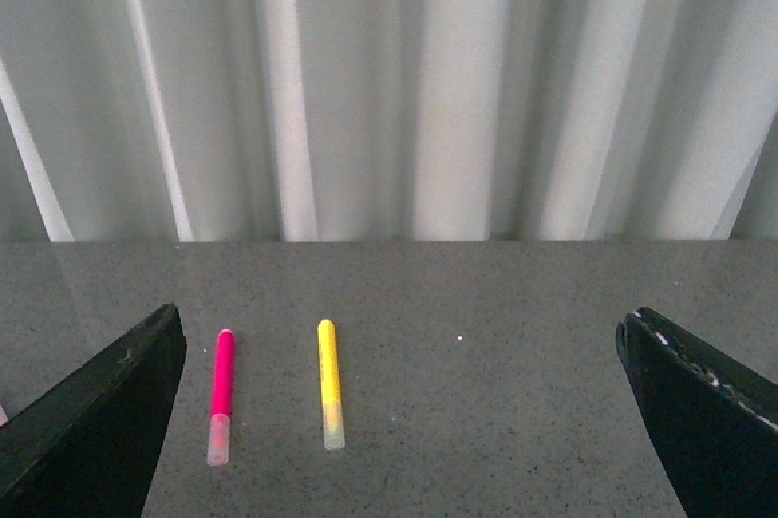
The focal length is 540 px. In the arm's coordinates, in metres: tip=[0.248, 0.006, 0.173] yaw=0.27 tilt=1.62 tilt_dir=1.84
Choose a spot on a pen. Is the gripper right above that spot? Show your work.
Pen: pixel (221, 392)
Where the gripper would land: below the image
Gap right in the image ≈ -0.122 m
Gap up in the image ≈ 0.236 m
Image right, in the arm's axes = (cos(yaw), sin(yaw)) = (cos(0.27), sin(0.27)) = (0.964, 0.267)
Image up, in the arm's axes = (-sin(yaw), cos(yaw)) = (-0.267, 0.964)
Move = gap right × image right + gap up × image up = -0.122 × (0.964, 0.267) + 0.236 × (-0.267, 0.964) = (-0.181, 0.195) m
Goal = tip + move = (0.248, 0.006) + (-0.181, 0.195) = (0.067, 0.201) m
Length of the move = √((-0.181)² + 0.195²) = 0.266 m
Lined up (within 0.02 m)? 0.266 ≥ 0.02, so no
